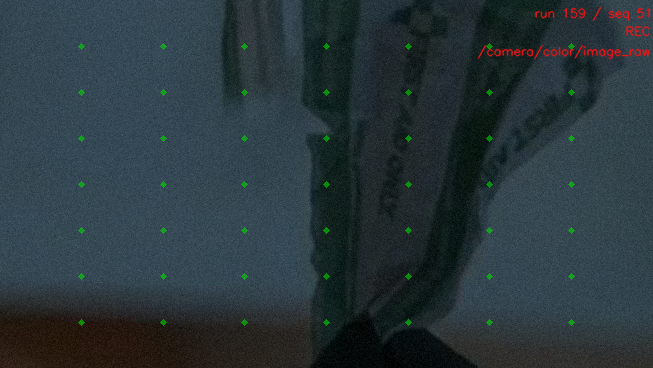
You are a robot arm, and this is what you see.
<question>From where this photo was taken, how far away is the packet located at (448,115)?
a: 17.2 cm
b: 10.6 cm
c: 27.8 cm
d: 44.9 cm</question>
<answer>b</answer>
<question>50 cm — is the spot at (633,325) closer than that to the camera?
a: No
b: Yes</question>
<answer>b</answer>
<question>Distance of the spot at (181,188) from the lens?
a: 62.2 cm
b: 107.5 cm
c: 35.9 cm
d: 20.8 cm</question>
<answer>d</answer>
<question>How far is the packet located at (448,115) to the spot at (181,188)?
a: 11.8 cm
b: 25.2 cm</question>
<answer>a</answer>
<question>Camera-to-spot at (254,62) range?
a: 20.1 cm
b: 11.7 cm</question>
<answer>a</answer>
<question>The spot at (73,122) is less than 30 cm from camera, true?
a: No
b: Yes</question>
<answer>b</answer>
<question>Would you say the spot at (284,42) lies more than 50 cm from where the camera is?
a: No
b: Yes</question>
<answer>a</answer>
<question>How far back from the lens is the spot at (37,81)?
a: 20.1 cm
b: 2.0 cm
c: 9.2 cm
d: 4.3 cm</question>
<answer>a</answer>
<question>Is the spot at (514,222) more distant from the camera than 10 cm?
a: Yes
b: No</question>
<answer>a</answer>
